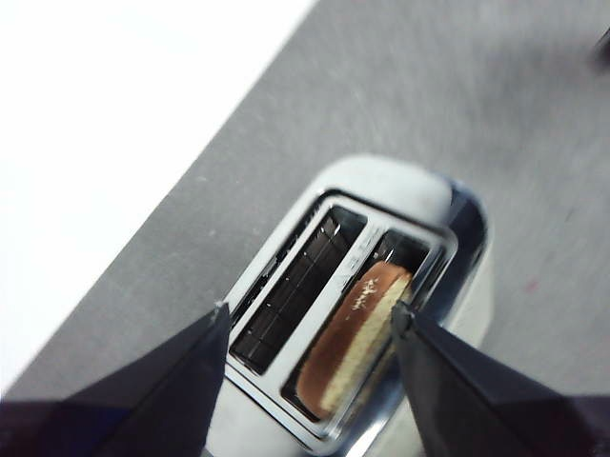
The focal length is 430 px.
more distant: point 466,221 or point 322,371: point 466,221
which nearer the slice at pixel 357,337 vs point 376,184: the slice at pixel 357,337
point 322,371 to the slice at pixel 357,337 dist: 0.027 m
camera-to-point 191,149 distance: 0.708 m
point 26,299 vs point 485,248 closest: point 485,248
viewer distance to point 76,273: 0.620 m
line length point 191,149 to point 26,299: 0.316 m
